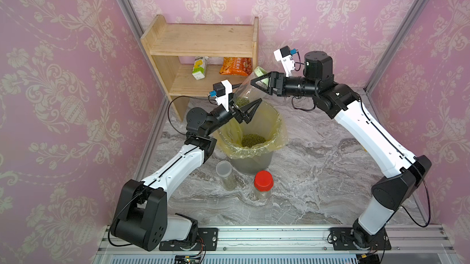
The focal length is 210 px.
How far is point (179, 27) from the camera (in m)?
0.865
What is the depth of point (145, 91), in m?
1.060
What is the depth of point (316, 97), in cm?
53.9
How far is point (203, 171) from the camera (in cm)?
92.0
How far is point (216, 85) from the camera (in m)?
0.587
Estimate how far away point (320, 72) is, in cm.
52.4
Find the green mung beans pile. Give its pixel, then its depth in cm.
(248, 140), 97.2 cm
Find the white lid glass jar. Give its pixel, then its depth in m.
(224, 168), 0.742 m
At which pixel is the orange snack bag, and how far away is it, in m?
(230, 66), 0.972 m
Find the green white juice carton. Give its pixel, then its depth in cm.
(200, 63), 97.1 cm
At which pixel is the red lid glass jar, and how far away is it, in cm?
(264, 180), 76.1 cm
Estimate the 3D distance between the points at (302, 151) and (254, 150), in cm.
37.9
